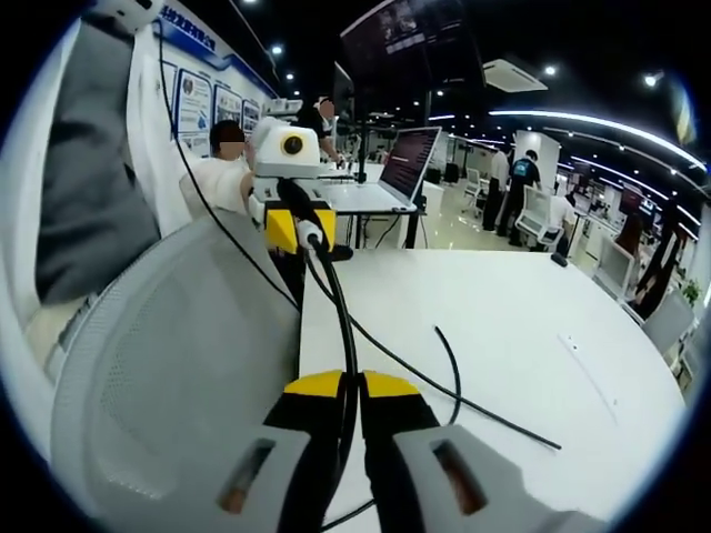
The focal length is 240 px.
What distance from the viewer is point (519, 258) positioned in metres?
0.76

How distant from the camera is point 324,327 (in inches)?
16.20

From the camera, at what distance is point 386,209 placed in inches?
23.75

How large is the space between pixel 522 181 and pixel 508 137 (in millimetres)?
3241

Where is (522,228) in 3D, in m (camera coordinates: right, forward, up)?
(1.973, 2.231, 0.467)

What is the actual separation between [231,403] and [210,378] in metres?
0.04

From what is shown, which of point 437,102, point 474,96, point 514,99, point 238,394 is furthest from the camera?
point 437,102

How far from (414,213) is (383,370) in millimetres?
440

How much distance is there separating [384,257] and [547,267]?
2.244 ft

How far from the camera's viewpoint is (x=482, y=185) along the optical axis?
3812 millimetres

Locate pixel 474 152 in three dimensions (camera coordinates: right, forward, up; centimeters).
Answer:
(296.7, 478.1, 286.6)

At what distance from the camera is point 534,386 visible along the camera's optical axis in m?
0.28

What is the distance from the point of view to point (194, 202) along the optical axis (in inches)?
11.64

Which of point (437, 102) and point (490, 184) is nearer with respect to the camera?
point (490, 184)

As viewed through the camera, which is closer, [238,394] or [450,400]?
[238,394]

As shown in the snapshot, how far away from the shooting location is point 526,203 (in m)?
2.18

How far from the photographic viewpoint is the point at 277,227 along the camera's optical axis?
0.19m

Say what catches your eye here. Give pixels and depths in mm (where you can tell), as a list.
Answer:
- gland [312, 238]: 186 mm
- black cable [339, 300]
